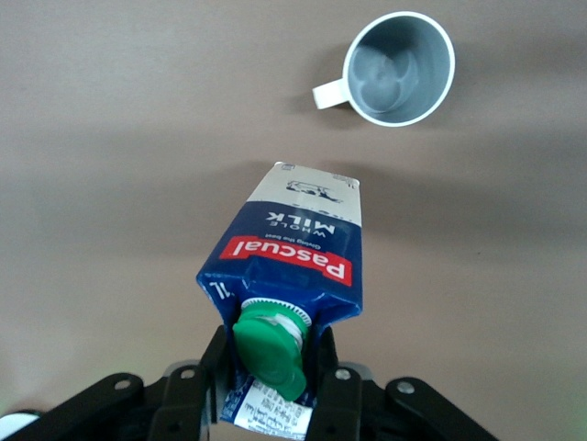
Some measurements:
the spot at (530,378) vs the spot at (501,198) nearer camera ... the spot at (501,198)
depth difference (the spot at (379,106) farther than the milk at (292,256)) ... 21.6 cm
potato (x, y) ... potato not visible
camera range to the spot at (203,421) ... 9.0 cm
